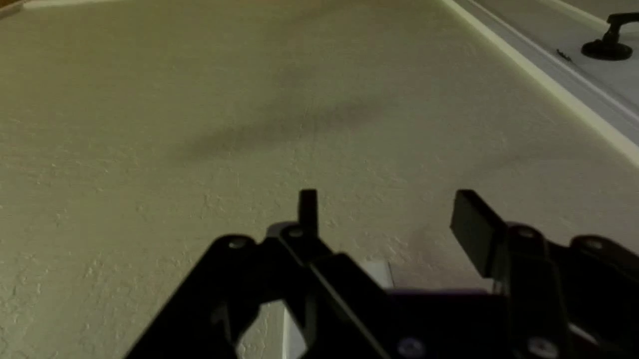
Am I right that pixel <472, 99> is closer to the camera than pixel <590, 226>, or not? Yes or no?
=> No
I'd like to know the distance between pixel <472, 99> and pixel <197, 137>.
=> 36.1 centimetres
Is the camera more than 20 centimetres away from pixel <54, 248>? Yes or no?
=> Yes
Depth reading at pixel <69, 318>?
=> 27.6 centimetres
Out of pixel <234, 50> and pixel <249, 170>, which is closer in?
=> Pixel <249, 170>
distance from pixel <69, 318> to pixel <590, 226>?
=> 42.1 centimetres
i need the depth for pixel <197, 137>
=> 46.6 centimetres
